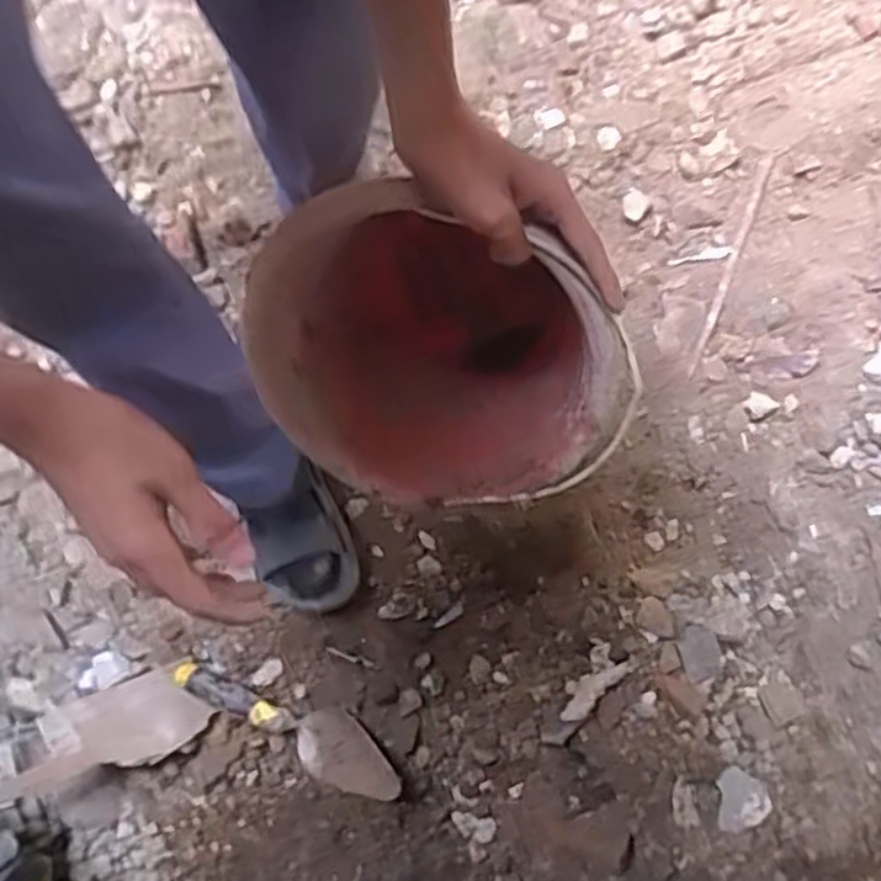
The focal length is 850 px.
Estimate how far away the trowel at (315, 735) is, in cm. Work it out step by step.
Endpoints: (188, 659), (394, 801)
Physical size ≈ 26.6 cm
Size in the image = √((394 - 188)² + (801 - 659)²) = 250 px
Distance = focal length × physical size / size in the image = 850 × 26.6 / 250 = 90.4 cm
